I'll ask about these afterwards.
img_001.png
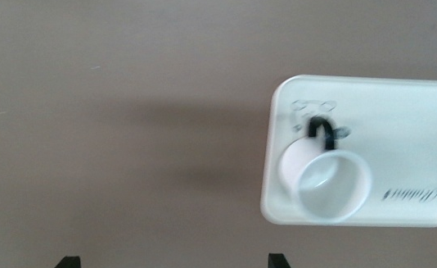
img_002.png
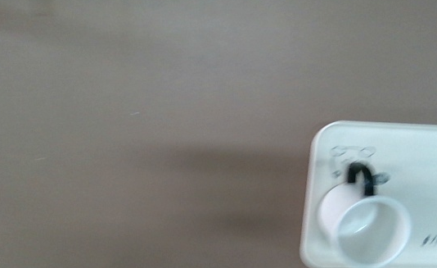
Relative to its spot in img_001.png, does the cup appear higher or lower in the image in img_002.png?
lower

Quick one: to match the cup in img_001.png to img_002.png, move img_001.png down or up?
down

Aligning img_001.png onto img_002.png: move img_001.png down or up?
down

